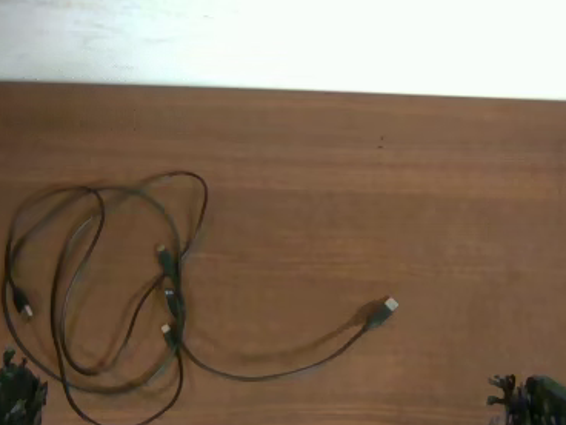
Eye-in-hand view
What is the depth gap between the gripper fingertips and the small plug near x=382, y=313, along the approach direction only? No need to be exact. Approximately 344 mm
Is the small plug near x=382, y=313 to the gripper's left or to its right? Right
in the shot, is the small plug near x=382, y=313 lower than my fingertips No
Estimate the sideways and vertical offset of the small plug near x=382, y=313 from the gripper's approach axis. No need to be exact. Right: 95 mm, then down: 235 mm
